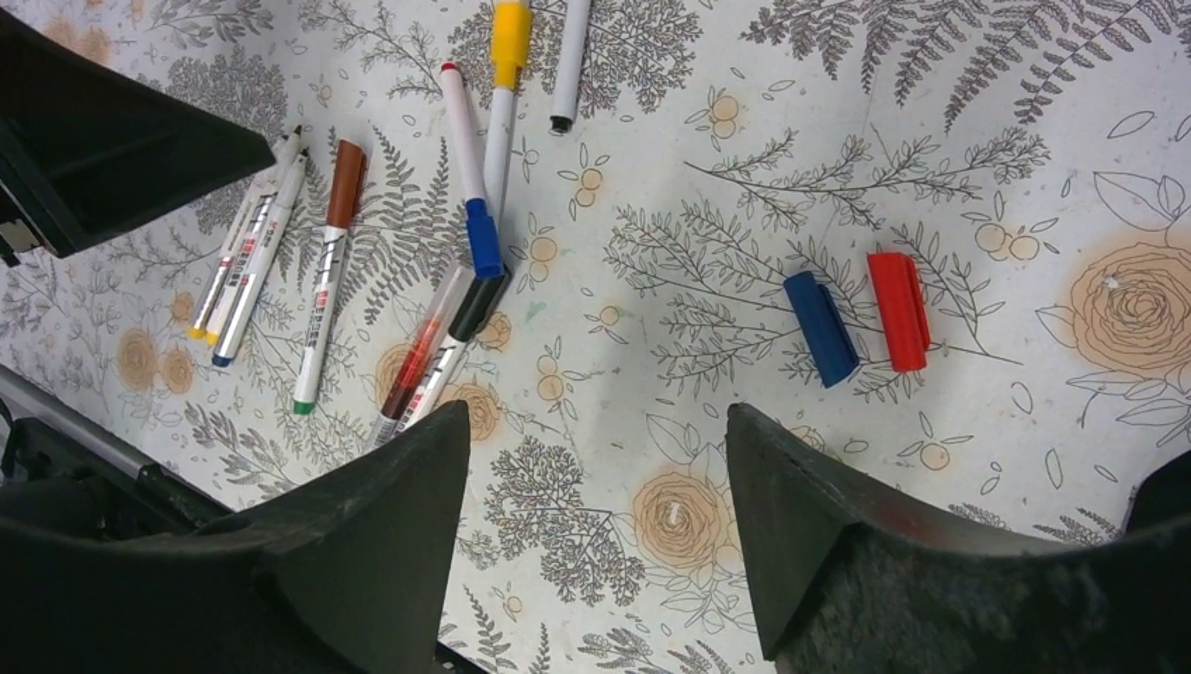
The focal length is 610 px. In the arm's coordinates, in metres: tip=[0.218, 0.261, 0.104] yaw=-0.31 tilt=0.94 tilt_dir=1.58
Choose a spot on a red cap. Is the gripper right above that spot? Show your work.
Red cap: pixel (891, 266)
Where the gripper would land: (700, 386)
Gap right in the picture ≈ 0.068 m
Gap up in the picture ≈ 0.044 m
Picture right, in the arm's axes = (cos(yaw), sin(yaw)) = (cos(-0.31), sin(-0.31)) = (0.952, -0.305)
Picture up, in the arm's axes = (-sin(yaw), cos(yaw)) = (0.305, 0.952)
Move = gap right · picture right + gap up · picture up = 0.068 · (0.952, -0.305) + 0.044 · (0.305, 0.952) = (0.078, 0.021) m
Goal = tip + move = (0.218, 0.261) + (0.078, 0.021) = (0.296, 0.282) m
Length of the move = √(0.078² + 0.021²) = 0.081 m
Lined up (within 0.02 m)? 0.081 ≥ 0.02, so no
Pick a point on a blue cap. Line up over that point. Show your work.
Blue cap: pixel (482, 225)
Where the gripper would land: (700, 386)
Gap right in the picture ≈ -0.087 m
Gap up in the picture ≈ 0.066 m
Picture right, in the arm's axes = (cos(yaw), sin(yaw)) = (cos(-0.31), sin(-0.31)) = (0.952, -0.305)
Picture up, in the arm's axes = (-sin(yaw), cos(yaw)) = (0.305, 0.952)
Move = gap right · picture right + gap up · picture up = -0.087 · (0.952, -0.305) + 0.066 · (0.305, 0.952) = (-0.063, 0.089) m
Goal = tip + move = (0.218, 0.261) + (-0.063, 0.089) = (0.155, 0.350) m
Length of the move = √((-0.063)² + 0.089²) = 0.109 m
Lined up to begin with (within 0.02 m)? 0.109 ≥ 0.02, so no
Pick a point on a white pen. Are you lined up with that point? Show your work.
White pen: pixel (295, 176)
Where the gripper would land: (700, 386)
Gap right in the picture ≈ -0.214 m
Gap up in the picture ≈ 0.104 m
Picture right, in the arm's axes = (cos(yaw), sin(yaw)) = (cos(-0.31), sin(-0.31)) = (0.952, -0.305)
Picture up, in the arm's axes = (-sin(yaw), cos(yaw)) = (0.305, 0.952)
Move = gap right · picture right + gap up · picture up = -0.214 · (0.952, -0.305) + 0.104 · (0.305, 0.952) = (-0.172, 0.164) m
Goal = tip + move = (0.218, 0.261) + (-0.172, 0.164) = (0.046, 0.425) m
Length of the move = √((-0.172)² + 0.164²) = 0.238 m
Lined up (within 0.02 m)? 0.238 ≥ 0.02, so no
